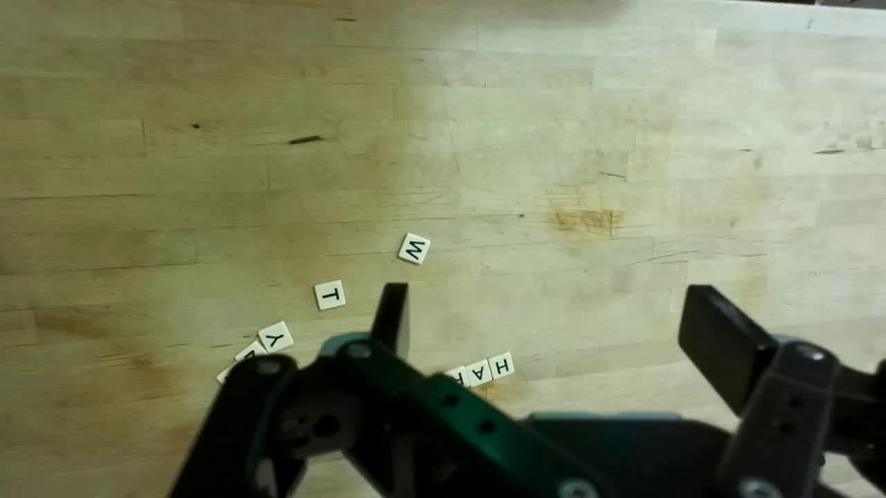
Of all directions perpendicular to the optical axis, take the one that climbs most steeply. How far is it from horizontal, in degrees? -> 18
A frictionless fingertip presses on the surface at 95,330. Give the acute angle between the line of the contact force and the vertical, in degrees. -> 0
